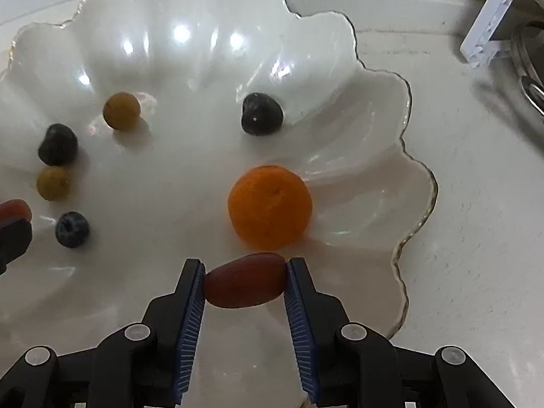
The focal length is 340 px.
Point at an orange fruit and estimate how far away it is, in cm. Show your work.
Pixel: (268, 202)
Opposite edges: (251, 169), (288, 244)
Size in pixels = sqrt((288 - 251)**2 + (244 - 169)**2) = 84 px
Physical size ~ 4.4 cm
Depth = focal length * physical size / size in pixels = 340 * 4.4 / 84 = 17.8 cm
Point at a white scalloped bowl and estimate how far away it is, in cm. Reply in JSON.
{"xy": [191, 48], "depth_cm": 23.7}
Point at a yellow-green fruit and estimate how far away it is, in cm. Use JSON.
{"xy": [54, 179], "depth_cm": 19.3}
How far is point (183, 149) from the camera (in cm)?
22.4
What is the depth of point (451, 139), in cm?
24.2
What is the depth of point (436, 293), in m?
0.187
